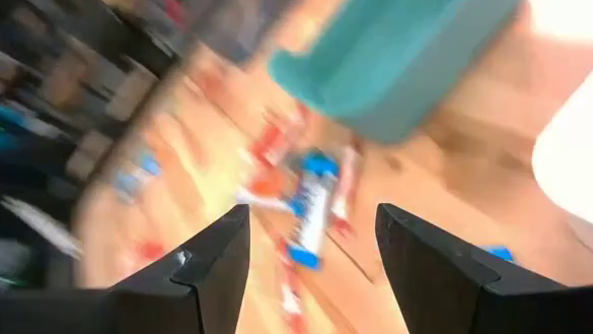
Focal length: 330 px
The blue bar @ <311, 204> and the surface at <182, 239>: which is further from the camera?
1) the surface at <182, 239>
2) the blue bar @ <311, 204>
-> 1
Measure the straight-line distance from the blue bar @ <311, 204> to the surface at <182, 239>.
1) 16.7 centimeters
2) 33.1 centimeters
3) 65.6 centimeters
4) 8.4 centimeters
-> 1
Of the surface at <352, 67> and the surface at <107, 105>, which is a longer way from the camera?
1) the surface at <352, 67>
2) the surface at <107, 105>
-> 2
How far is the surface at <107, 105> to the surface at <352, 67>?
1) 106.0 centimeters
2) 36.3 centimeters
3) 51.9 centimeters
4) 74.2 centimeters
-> 3
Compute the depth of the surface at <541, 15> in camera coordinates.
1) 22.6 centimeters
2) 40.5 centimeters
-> 1
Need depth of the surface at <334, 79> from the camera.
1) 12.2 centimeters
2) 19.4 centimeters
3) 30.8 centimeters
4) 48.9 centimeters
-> 3
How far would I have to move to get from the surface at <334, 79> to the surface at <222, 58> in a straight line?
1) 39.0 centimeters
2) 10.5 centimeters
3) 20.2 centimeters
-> 3
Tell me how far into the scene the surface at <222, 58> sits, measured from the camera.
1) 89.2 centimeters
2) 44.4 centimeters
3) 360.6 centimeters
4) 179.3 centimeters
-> 2
